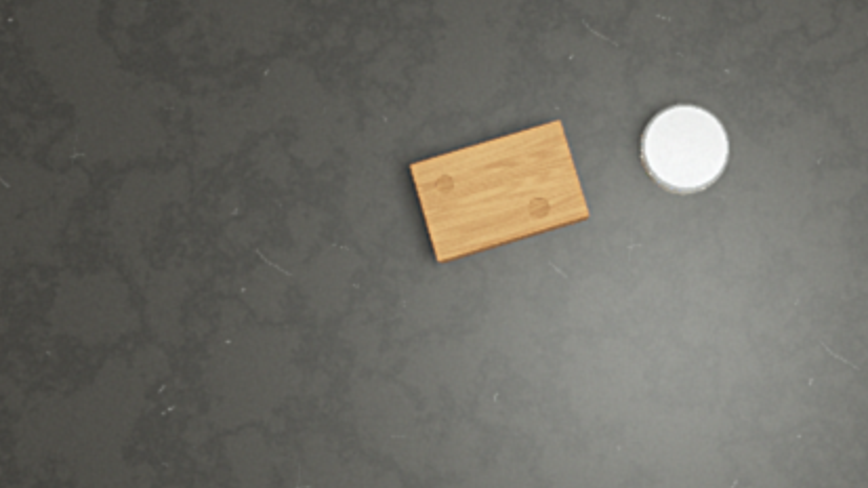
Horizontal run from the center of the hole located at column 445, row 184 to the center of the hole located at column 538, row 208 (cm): 9 centimeters
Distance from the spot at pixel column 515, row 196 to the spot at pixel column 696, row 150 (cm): 18 centimeters
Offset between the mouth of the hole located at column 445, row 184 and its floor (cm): 1 centimeter
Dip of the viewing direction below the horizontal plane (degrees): 83°
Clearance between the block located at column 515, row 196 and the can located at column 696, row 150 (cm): 7 centimeters
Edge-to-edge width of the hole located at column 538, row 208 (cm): 2 centimeters
